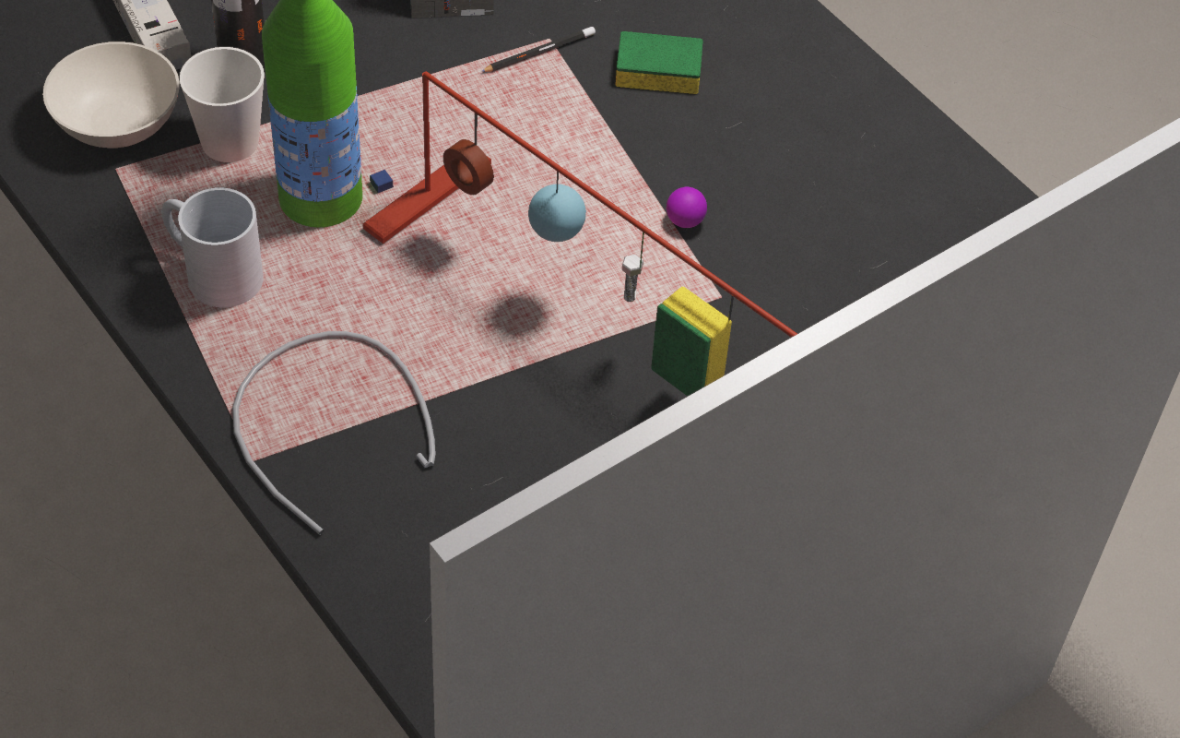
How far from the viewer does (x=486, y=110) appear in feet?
7.622

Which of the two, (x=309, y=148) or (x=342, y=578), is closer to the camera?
(x=342, y=578)

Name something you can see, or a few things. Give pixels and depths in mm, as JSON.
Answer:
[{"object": "mug", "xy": [210, 260], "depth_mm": 2079}, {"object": "bowl", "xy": [112, 93], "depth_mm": 2307}]

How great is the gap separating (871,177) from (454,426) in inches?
21.95

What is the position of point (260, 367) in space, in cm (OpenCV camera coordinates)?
(-32.4, -0.1, 208.6)

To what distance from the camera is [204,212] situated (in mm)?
2123

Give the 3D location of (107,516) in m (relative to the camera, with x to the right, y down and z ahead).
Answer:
(-0.646, 0.197, 2.844)

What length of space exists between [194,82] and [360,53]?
21.8 centimetres

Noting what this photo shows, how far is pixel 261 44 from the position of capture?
2302 millimetres

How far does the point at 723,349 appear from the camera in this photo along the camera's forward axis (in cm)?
199.5

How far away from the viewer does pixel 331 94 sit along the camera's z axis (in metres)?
2.066

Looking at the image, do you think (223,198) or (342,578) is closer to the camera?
(342,578)

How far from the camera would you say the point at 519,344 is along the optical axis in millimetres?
2123

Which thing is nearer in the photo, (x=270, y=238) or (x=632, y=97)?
(x=270, y=238)

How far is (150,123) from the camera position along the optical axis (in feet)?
7.283

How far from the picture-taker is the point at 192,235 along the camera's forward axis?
213.0 cm

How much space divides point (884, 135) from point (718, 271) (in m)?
0.279

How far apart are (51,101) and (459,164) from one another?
46.0 cm
